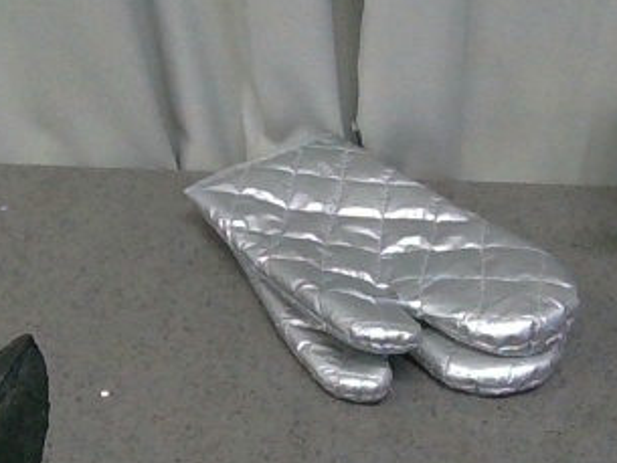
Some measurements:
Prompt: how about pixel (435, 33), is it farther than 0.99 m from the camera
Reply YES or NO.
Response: NO

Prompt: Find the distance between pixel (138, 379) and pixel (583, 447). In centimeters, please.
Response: Roughly 25.9 cm

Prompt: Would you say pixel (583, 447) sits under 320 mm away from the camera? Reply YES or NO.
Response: NO

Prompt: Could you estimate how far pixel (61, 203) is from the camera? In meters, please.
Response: Roughly 0.646 m

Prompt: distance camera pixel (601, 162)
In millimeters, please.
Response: Roughly 675 mm

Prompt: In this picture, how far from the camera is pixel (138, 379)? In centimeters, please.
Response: Roughly 48.7 cm

